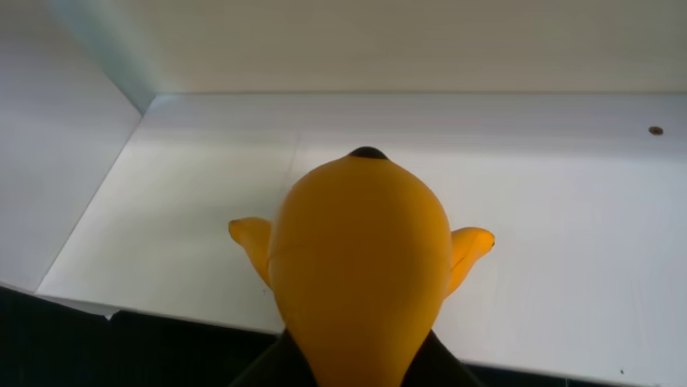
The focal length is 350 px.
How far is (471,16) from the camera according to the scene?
22.4 centimetres

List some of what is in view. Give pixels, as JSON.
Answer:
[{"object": "orange toy", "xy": [360, 269]}]

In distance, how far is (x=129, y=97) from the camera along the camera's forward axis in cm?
30.4

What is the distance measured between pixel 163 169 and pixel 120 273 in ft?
0.29

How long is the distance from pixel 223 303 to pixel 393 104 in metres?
0.19

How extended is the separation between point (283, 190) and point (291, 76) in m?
0.10

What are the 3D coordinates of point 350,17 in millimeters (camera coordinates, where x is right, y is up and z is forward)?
(10, 121, 237)

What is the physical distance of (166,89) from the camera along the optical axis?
323 mm

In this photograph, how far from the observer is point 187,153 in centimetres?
28.6

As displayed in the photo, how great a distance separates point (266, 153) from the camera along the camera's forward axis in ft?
0.90

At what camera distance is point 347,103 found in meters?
0.29

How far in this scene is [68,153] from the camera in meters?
0.25

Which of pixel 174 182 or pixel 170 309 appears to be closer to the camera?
pixel 170 309

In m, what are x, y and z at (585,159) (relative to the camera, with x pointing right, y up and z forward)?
(0.167, 0.023, 0.230)

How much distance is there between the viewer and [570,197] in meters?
0.22

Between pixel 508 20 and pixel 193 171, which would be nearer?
pixel 508 20

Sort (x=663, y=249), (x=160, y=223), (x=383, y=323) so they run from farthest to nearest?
1. (x=160, y=223)
2. (x=663, y=249)
3. (x=383, y=323)

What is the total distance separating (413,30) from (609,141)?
153 millimetres
